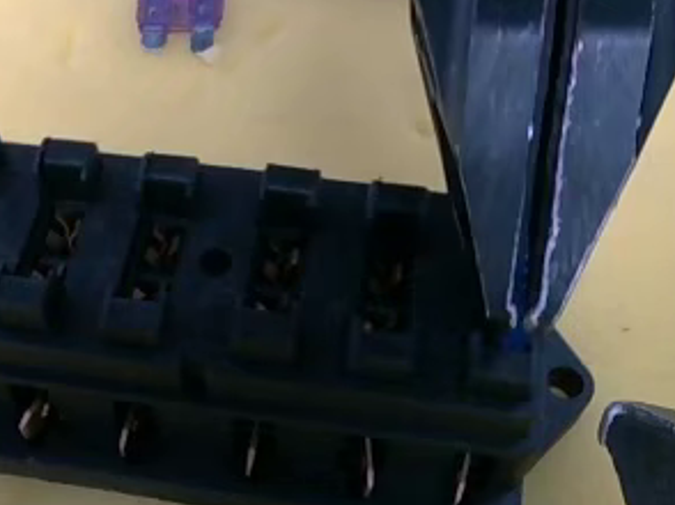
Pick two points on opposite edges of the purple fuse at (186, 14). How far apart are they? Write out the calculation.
Physical size ≈ 1.9 cm
Edges: (138, 14), (221, 14)
Apparent size = 221 − 138 = 83 px
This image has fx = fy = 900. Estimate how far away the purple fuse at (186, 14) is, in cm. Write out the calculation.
Distance from the camera = focal length × physical size ÷ apparent size = 900 × 1.9 ÷ 83 = 20.6 cm
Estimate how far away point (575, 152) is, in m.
0.097
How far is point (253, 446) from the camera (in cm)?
13.8
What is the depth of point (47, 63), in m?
0.206
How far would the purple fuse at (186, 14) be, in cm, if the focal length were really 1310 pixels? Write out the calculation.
Distance from the camera = focal length × physical size ÷ apparent size = 1310 × 1.9 ÷ 83 = 30.0 cm
